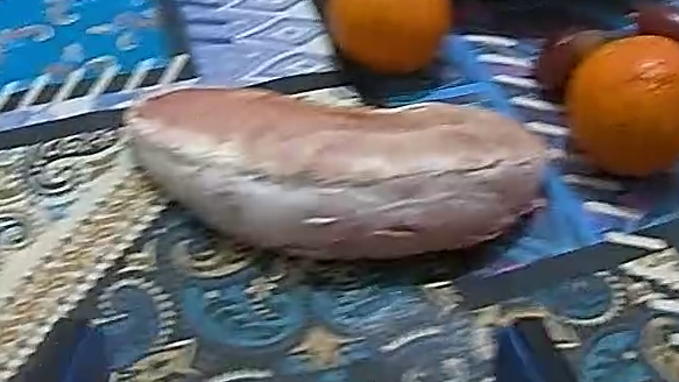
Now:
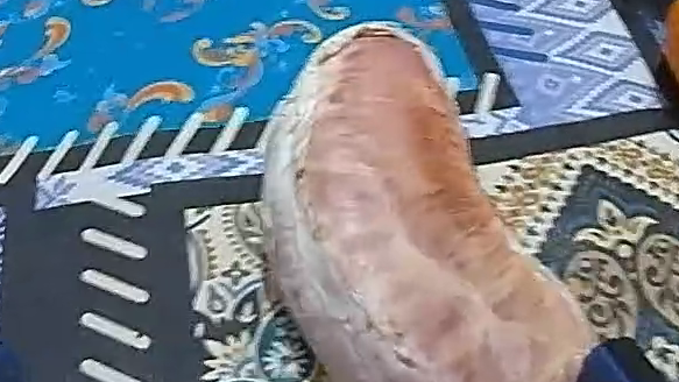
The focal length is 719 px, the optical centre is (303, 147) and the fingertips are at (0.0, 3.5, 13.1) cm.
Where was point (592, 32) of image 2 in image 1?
[281, 18]
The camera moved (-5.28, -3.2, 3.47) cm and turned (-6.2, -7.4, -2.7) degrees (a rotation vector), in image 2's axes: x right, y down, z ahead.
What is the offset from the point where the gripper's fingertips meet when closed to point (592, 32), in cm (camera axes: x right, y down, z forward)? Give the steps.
In image 1: (281, 18)
Lens distortion: too large to triangulate
Depth ~ 17.7 cm
Right of the camera ~ 7.6 cm
Down from the camera ~ -3.0 cm
Offset = (right, down, depth) - fingertips = (7.6, -3.0, 17.7) - (0.0, 3.5, 13.1) = (7.6, -6.5, 4.6) cm
Would the fingertips close on that exact spot? no
